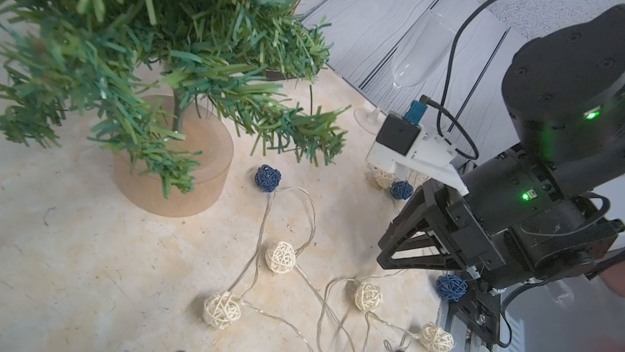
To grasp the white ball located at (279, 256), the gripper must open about 1.2 inches.
